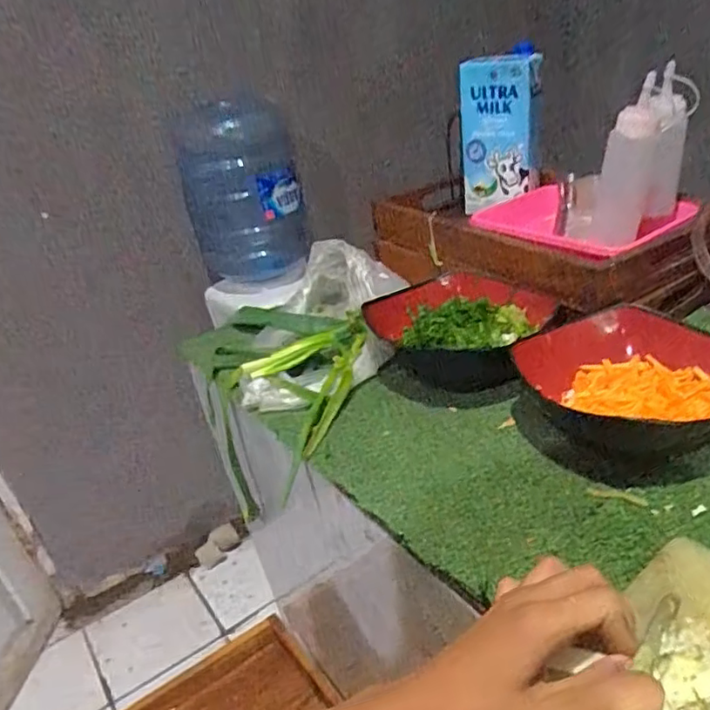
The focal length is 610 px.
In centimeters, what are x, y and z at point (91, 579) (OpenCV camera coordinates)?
(-77.6, 66.8, 180.7)

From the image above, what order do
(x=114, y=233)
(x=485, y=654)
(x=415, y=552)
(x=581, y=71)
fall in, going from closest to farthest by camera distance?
(x=485, y=654) → (x=415, y=552) → (x=581, y=71) → (x=114, y=233)

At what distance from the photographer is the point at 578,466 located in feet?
1.626

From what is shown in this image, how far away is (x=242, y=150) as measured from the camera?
57.27 inches

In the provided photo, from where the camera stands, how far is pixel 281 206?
4.795ft

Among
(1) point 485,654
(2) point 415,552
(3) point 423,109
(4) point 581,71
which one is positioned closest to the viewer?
(1) point 485,654

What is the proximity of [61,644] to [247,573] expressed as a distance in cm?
50.7

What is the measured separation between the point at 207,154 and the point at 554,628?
1.309m

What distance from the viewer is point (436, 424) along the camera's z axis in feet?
1.874

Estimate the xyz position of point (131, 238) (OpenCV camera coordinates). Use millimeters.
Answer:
(-527, -274, 1501)

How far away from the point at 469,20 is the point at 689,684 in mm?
745

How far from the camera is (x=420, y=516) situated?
45.7cm

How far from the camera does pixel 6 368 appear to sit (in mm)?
1483

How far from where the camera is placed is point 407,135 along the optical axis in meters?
1.412

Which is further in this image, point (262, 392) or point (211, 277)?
point (211, 277)

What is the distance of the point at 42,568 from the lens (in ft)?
5.652

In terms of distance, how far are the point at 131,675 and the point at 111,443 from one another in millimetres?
605

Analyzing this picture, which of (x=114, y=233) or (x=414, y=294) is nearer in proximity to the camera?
(x=414, y=294)

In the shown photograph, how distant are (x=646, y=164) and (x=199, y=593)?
1.550m

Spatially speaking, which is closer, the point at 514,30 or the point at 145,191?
the point at 514,30

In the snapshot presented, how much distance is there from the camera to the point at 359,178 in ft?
5.071

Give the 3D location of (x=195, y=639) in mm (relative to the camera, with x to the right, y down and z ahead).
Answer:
(-426, 765, 1607)

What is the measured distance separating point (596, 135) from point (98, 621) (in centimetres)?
170.6
